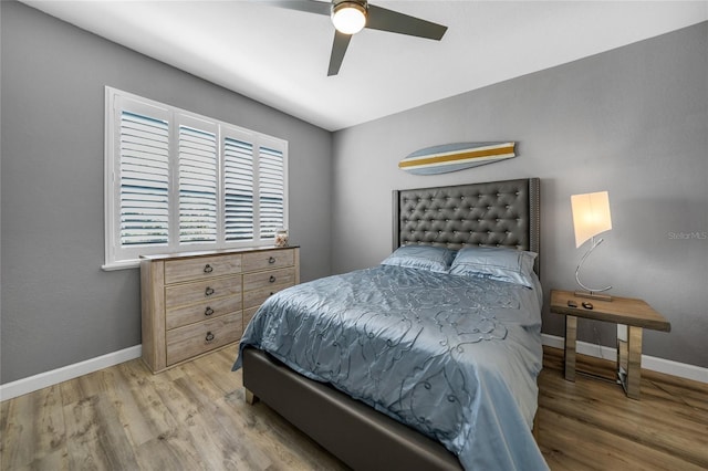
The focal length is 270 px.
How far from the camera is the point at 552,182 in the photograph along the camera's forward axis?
8.22ft

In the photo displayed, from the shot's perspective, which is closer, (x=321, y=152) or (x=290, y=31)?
(x=290, y=31)

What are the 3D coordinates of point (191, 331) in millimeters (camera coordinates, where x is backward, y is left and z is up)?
(-2307, 1391, -821)

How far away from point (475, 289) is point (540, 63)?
7.11 feet

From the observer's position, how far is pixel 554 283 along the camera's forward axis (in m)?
2.49

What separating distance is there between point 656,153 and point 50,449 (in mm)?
4339

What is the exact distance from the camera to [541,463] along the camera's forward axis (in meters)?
0.90

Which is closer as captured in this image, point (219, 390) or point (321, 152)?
point (219, 390)

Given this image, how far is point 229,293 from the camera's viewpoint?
2568 mm

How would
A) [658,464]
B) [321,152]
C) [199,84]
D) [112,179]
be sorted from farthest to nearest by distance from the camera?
[321,152]
[199,84]
[112,179]
[658,464]

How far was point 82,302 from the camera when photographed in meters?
2.06

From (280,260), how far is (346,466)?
6.84ft

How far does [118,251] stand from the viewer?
2217 millimetres

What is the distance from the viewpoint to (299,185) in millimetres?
3760

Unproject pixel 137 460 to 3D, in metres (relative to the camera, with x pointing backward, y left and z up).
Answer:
(-1.33, 1.07, -1.11)

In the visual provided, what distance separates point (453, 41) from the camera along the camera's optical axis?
2119mm

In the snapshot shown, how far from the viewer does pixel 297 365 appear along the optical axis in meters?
1.50

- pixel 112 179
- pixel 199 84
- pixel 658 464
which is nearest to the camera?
pixel 658 464

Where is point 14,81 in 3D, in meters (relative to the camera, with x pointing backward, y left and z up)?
(-1.78, 2.25, 1.02)

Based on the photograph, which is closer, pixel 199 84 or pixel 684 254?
pixel 684 254

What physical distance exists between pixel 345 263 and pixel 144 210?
98.9 inches

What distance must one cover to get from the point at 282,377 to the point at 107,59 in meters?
2.79

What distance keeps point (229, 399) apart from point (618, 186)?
3398 mm
